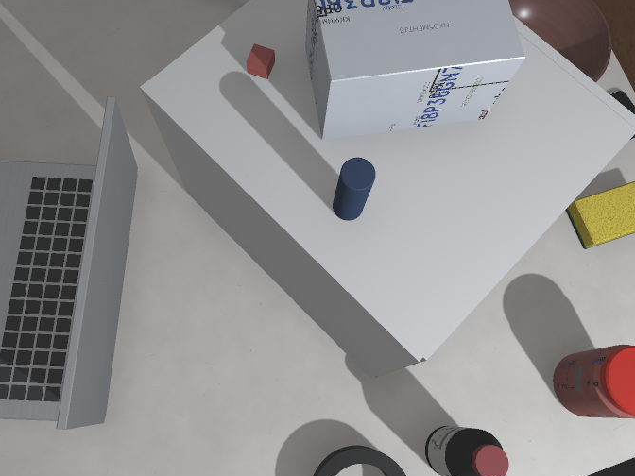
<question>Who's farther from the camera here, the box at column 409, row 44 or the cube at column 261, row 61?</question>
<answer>cube</answer>
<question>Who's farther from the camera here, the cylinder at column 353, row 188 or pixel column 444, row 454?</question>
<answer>pixel column 444, row 454</answer>
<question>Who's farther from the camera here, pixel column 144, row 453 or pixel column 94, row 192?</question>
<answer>pixel column 144, row 453</answer>
